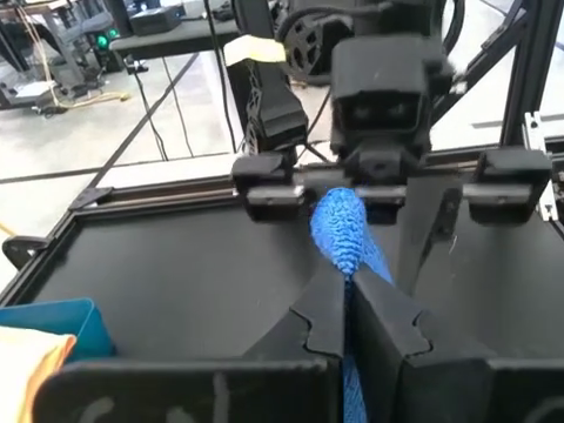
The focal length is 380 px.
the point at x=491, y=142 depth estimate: 610 mm
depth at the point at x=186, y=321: 461 mm
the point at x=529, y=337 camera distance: 356 mm
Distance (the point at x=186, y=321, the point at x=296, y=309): 418 mm
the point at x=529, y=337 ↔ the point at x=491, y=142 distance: 366 mm
